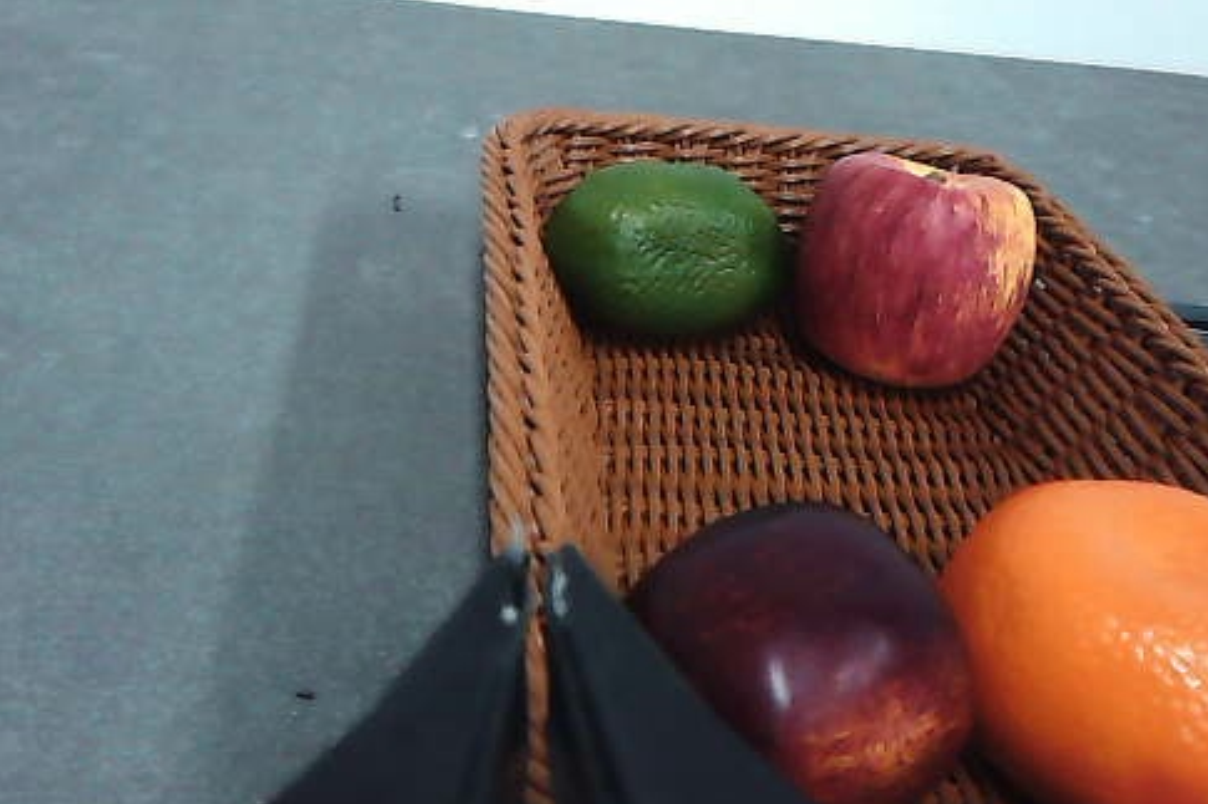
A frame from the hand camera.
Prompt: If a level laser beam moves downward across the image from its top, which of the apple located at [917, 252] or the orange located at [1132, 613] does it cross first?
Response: the apple

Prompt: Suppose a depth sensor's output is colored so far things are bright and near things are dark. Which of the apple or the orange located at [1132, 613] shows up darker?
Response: the orange

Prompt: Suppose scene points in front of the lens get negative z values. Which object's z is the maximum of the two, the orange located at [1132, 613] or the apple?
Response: the orange

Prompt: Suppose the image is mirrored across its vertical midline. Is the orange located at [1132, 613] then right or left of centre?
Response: left

